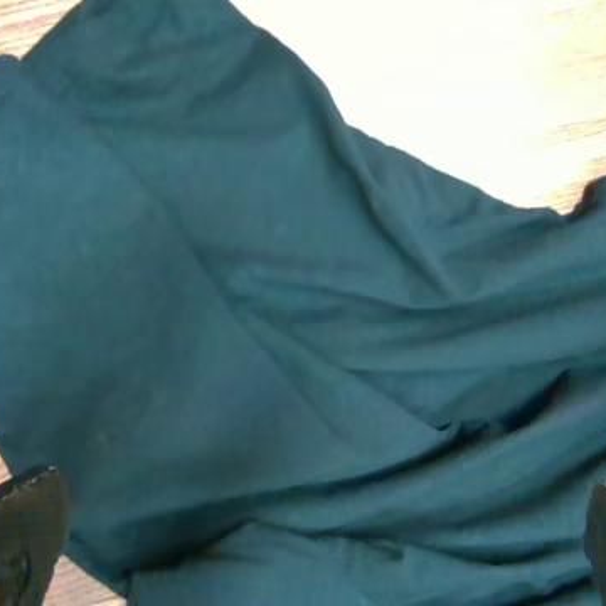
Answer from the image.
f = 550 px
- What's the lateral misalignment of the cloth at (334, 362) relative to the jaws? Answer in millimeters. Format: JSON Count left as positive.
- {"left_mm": -2}
